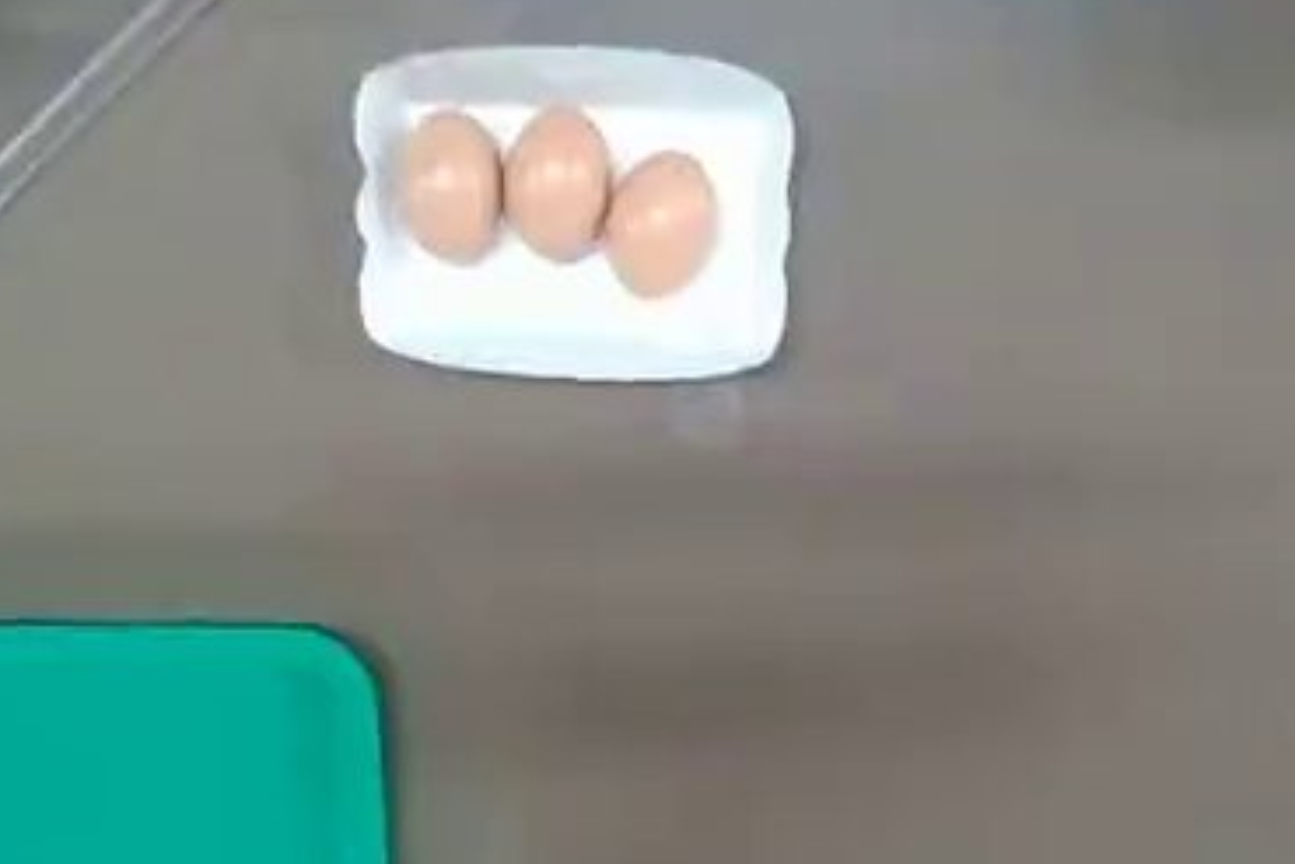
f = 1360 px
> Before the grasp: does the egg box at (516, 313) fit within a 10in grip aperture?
Yes
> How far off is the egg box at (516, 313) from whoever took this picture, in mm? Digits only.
568
